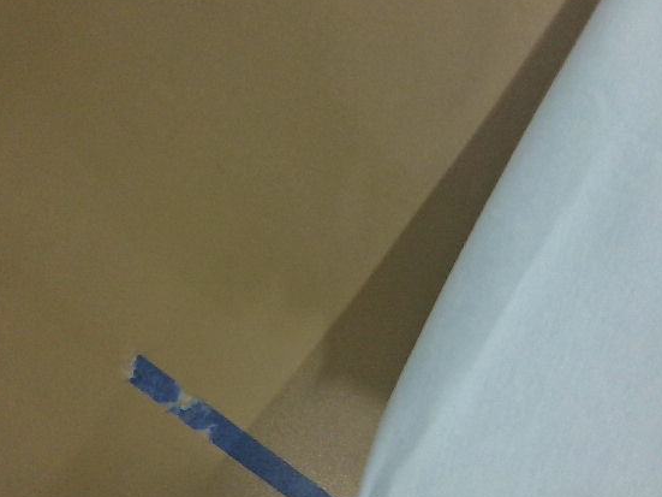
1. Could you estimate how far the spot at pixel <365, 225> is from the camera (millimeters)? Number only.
183
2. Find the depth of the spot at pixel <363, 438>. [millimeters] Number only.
194
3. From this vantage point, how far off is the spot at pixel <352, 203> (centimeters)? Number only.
18.2
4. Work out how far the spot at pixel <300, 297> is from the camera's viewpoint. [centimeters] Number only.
18.6
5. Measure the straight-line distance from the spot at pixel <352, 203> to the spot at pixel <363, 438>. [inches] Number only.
3.2
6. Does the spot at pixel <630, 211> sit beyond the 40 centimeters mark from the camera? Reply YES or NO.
NO
